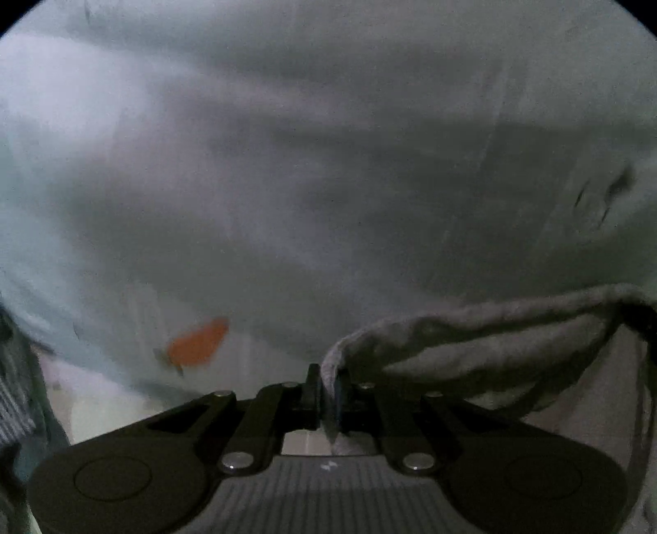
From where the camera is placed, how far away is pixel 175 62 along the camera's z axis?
0.105m

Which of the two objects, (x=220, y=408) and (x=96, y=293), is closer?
(x=220, y=408)

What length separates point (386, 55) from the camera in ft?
0.333

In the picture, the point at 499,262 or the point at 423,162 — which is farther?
the point at 499,262

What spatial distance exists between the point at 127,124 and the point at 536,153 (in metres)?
0.213

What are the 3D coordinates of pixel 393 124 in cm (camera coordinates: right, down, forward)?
(2.9, -7.7, 11.9)

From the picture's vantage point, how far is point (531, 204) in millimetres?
129

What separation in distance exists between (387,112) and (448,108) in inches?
1.12

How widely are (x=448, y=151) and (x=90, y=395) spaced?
15.67 inches

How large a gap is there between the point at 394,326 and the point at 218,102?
14.8cm

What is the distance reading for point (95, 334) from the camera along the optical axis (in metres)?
0.218

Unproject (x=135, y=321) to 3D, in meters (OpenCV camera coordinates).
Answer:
(-0.140, 0.019, 0.189)

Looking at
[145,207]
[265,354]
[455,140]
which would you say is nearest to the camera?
[455,140]

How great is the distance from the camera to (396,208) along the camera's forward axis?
140 millimetres

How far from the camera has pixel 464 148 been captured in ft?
0.395

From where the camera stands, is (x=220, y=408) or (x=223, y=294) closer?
(x=220, y=408)

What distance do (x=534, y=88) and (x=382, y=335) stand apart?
155 millimetres

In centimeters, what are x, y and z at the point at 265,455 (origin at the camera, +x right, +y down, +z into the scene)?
(-1.4, 3.6, 6.1)

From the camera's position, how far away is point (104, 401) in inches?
10.07

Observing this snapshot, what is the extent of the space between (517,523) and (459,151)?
14.1cm

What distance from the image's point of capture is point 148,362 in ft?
0.749

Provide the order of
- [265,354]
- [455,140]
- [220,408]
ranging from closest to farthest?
[220,408]
[455,140]
[265,354]

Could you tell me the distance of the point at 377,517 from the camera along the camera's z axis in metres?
0.043
